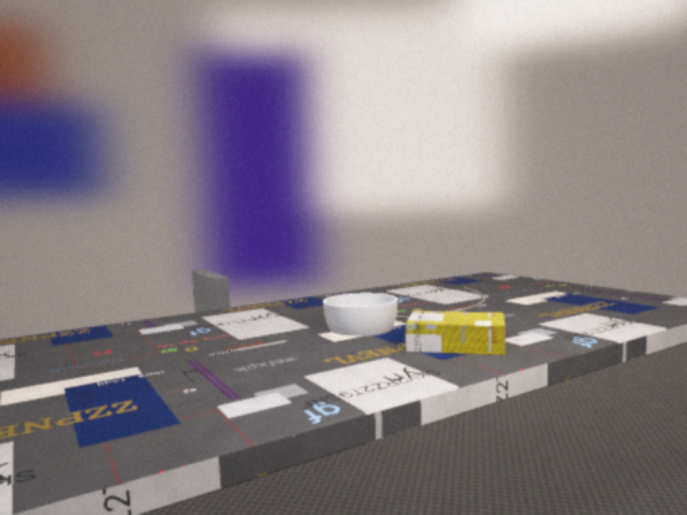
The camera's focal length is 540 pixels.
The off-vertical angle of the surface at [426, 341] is 0 degrees.
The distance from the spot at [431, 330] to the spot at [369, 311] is 111 millimetres.
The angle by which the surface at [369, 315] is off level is 86 degrees.
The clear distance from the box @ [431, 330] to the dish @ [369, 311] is 39 millimetres.
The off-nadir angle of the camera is 84 degrees.
